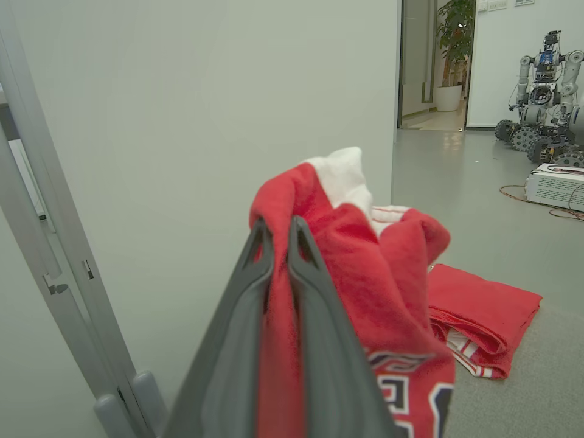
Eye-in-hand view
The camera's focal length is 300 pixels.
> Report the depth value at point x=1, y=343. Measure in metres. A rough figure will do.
approximately 0.38 metres
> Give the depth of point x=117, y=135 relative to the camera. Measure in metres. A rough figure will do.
approximately 0.42 metres
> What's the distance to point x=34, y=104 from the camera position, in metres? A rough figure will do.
approximately 0.35 metres
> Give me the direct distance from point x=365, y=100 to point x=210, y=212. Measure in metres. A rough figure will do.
approximately 0.53 metres
